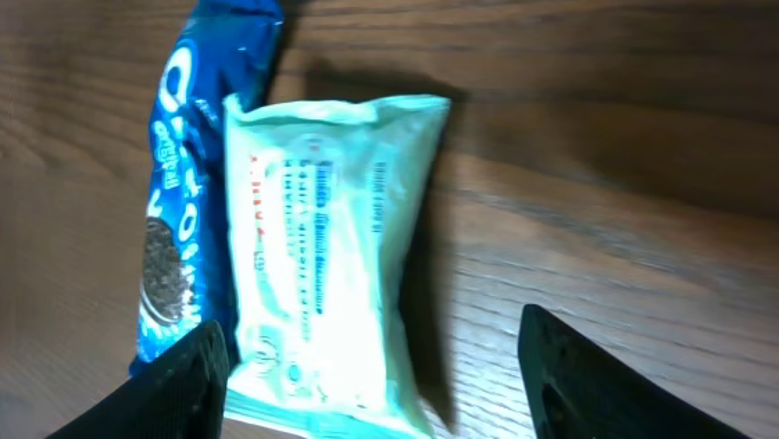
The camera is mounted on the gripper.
Compare the blue packet located at [222, 52] and the pale green wipes packet located at [328, 159]: which is nearer the fingertips? Reply in plain English. closer: the pale green wipes packet
